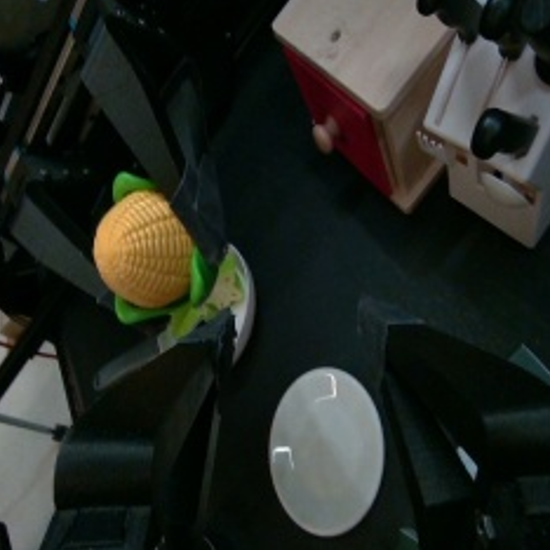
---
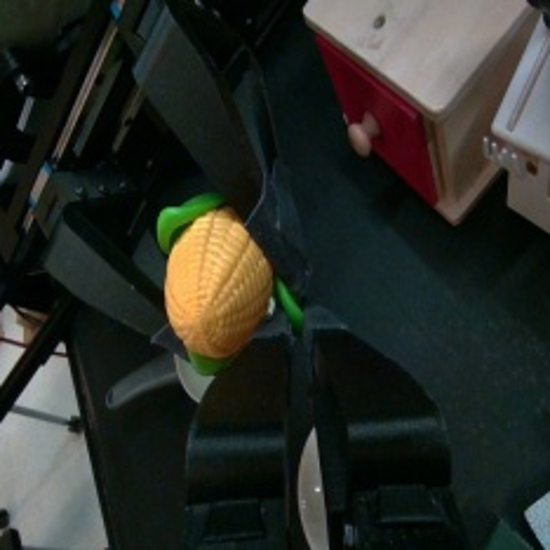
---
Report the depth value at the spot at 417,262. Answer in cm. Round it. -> about 30 centimetres
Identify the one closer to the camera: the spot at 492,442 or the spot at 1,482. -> the spot at 492,442
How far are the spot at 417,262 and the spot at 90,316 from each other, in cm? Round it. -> about 42 centimetres
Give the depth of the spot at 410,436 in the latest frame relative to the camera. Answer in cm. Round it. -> about 7 centimetres
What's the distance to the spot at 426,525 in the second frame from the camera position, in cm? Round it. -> about 7 centimetres
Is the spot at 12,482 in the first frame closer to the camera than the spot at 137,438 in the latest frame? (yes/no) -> no
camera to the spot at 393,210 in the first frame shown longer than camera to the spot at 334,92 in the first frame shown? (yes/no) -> yes
